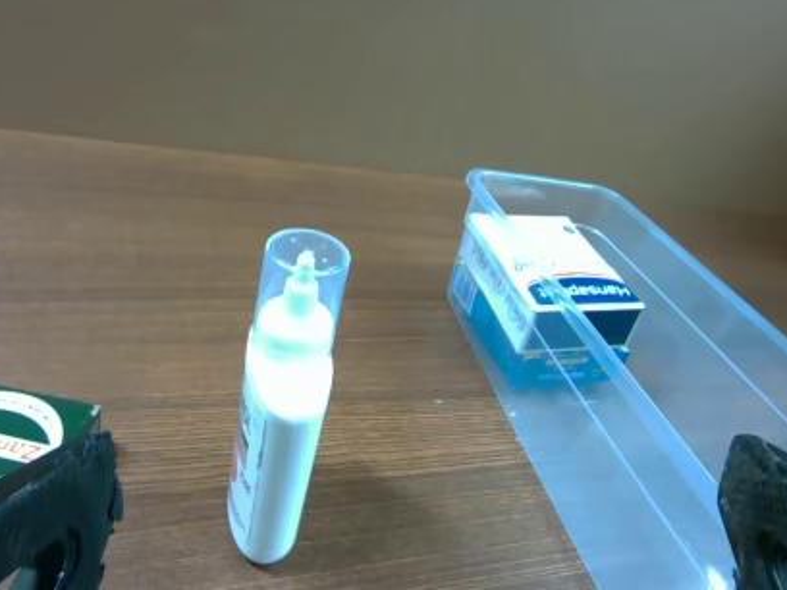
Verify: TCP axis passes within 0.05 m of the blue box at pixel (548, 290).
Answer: no
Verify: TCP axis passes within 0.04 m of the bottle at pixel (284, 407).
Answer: no
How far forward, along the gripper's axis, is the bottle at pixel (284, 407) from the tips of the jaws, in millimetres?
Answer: 97 mm
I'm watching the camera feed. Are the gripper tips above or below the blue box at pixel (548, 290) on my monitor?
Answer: below
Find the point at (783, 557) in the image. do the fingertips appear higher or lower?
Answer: higher
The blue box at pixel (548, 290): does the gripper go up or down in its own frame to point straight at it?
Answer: down
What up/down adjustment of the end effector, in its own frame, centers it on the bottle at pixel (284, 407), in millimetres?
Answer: down 72 mm
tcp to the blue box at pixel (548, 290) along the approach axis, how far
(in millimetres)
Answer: 214 mm
